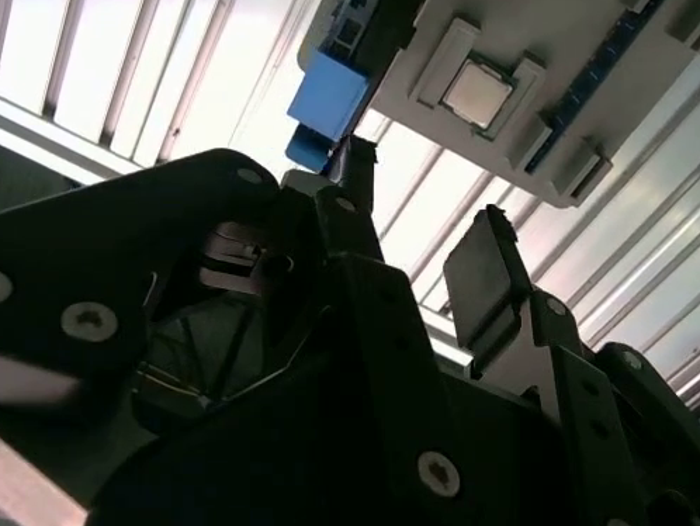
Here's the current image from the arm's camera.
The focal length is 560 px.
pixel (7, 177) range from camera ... 142 cm.
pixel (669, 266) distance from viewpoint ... 40 cm.
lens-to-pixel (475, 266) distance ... 14 cm.
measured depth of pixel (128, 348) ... 7 cm.
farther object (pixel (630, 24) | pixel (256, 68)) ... Pixel (256, 68).
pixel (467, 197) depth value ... 39 cm.
